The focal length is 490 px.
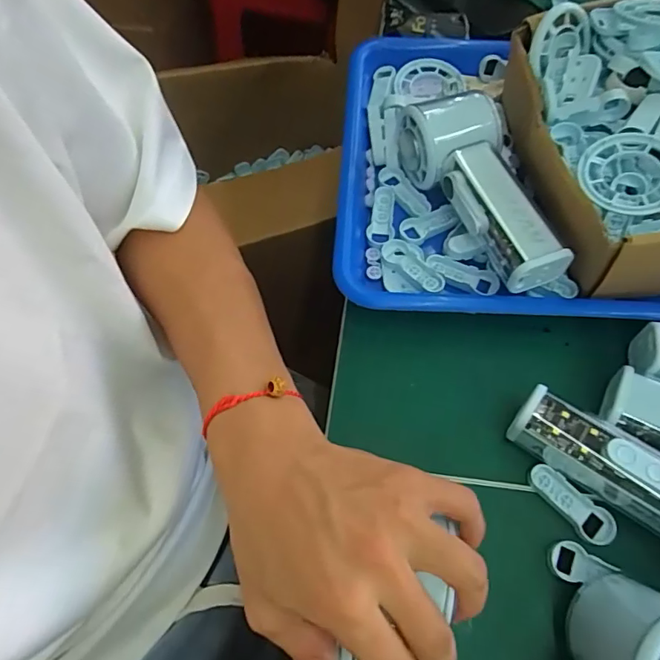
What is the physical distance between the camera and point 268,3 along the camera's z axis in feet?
3.021

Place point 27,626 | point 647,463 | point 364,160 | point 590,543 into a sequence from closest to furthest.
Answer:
1. point 27,626
2. point 647,463
3. point 590,543
4. point 364,160

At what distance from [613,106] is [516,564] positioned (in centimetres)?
28.4

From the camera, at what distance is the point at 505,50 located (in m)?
0.391

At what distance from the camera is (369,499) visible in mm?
208

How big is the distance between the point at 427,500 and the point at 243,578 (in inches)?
3.35

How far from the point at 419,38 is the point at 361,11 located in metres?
0.338

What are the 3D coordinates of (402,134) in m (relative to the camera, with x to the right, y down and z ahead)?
(0.055, -0.147, 0.367)

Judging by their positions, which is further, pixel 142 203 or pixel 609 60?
pixel 609 60

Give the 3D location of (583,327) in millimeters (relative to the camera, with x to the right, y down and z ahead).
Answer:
(165, -2, 313)

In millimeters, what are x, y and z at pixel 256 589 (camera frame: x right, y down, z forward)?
(-30, 107, 208)

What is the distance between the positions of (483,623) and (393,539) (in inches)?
4.66

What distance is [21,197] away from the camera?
0.646ft

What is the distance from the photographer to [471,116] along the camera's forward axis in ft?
1.089

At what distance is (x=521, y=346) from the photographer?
317mm

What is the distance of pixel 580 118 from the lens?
309 millimetres

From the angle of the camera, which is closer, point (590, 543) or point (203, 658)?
point (590, 543)

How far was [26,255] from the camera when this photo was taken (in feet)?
0.674

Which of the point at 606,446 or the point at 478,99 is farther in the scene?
the point at 478,99

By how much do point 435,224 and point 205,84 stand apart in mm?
584

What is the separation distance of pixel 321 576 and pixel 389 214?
249 mm

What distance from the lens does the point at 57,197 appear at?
212 mm

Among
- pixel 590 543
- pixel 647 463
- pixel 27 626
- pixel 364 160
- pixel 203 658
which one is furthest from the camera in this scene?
pixel 364 160
